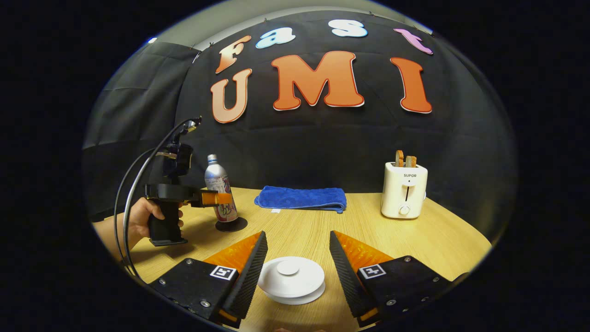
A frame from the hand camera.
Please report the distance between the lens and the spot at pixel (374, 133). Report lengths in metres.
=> Estimated at 0.471 m.
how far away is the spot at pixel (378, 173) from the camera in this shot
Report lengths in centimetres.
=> 51.3 cm.
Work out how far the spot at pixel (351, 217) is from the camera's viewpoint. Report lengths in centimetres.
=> Looks like 39.0 cm.
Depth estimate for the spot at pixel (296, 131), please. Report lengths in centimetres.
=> I'd estimate 55.7 cm.
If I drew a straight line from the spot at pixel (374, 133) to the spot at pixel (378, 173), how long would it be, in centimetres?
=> I get 17.9 cm.
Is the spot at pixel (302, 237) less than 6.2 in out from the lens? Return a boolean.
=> False
